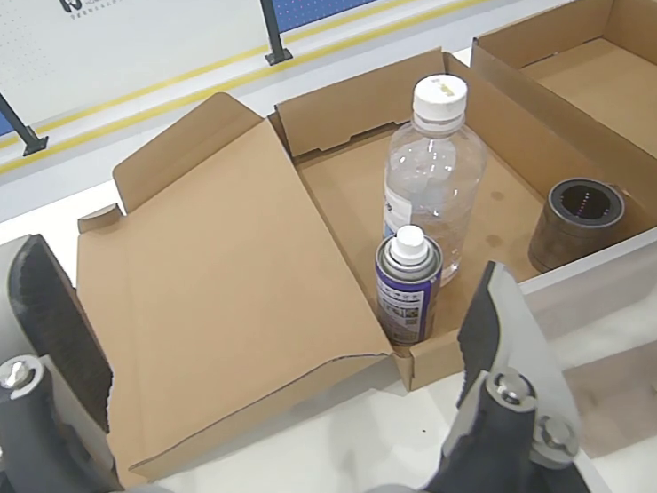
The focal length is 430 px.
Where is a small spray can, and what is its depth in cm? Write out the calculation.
Pixel: (408, 260)
Edge pixels: (377, 285), (439, 285)
Span in pixels = 439 - 377 = 62 px
Real span ≈ 4.0 cm
Depth = focal length × real span / span in pixels = 430 × 4.0 / 62 = 27.7 cm
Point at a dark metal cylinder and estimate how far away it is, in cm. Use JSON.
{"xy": [582, 211], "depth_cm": 32.8}
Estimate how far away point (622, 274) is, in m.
0.27
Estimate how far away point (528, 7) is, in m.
2.13
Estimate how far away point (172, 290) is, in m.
0.41
